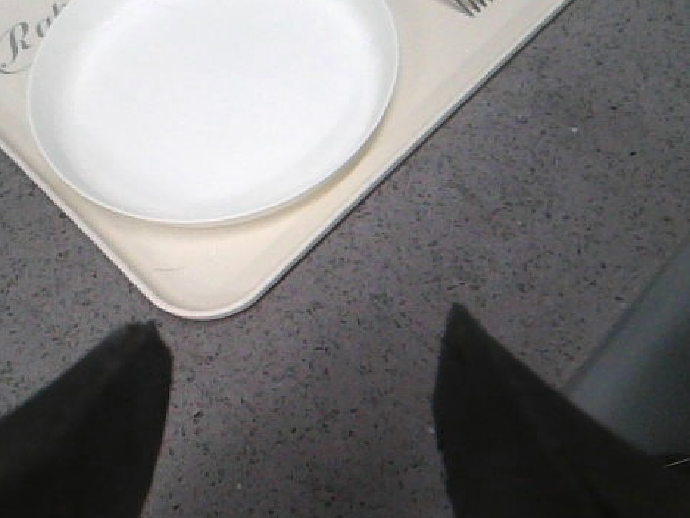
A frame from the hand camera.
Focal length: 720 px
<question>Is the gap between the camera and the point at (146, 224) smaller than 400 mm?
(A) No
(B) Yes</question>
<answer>B</answer>
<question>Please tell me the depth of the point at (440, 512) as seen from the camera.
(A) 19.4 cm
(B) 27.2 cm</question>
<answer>B</answer>
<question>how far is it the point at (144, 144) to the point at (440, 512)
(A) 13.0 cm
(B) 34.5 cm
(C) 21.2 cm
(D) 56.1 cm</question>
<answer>C</answer>
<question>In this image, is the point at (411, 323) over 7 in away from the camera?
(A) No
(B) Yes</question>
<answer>B</answer>
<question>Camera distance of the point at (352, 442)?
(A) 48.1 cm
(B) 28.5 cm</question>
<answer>B</answer>
